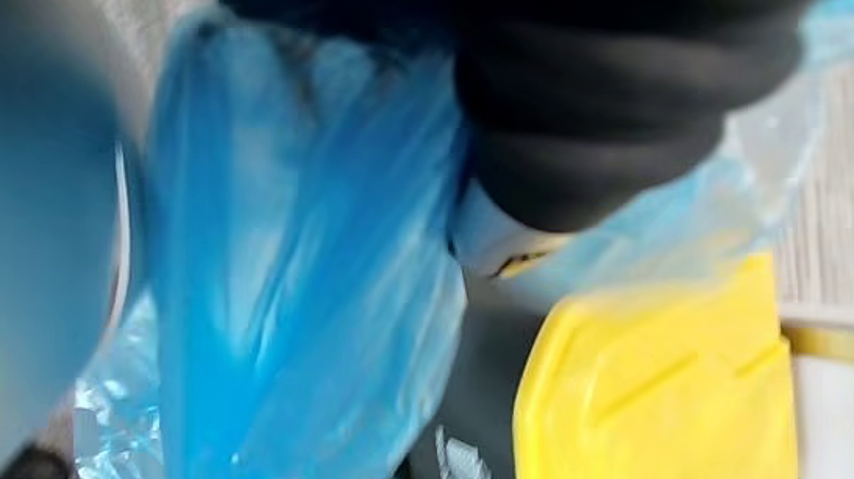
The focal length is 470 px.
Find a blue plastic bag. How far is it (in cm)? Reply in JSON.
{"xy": [306, 292], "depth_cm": 11.5}
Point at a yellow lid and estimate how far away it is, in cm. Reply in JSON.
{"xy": [656, 437], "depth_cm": 30.5}
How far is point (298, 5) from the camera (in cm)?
9.5
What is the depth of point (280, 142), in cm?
10.9
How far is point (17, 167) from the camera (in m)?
0.102
